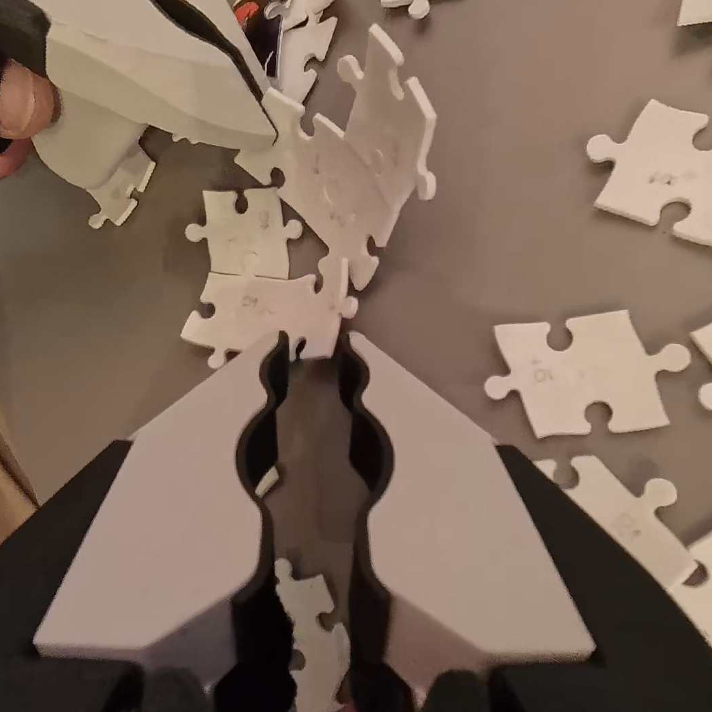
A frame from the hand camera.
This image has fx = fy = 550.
(1) Estimate depth: the strip @ (351, 169). Answer in centimeters. Round it.
Solution: about 14 cm
(2) Guess how far the surface at (300, 268) is from the lens. Answer in centimeters. Round it.
Solution: about 17 cm
(3) Tell me the distance between the strip @ (351, 169) and the surface at (354, 43). Answer in centimeters. Round it.
Solution: about 5 cm
(4) Does the surface at (354, 43) sit beyond the 10 cm mark from the camera? (Y/N)
Solution: Y
(5) distance from the surface at (300, 268) to the surface at (261, 698) in centimeters? Round it.
Solution: about 12 cm
(6) Tell me the distance from the viewpoint to the surface at (261, 698). Answer in centimeters. Round it.
Solution: about 15 cm
(7) Based on this photo, what's the distance between the surface at (458, 533) and the surface at (693, 689) in centimeters? Round it.
Solution: about 3 cm
(8) How far back from the lens is the surface at (693, 689) in centimeters? Round it.
Solution: about 6 cm
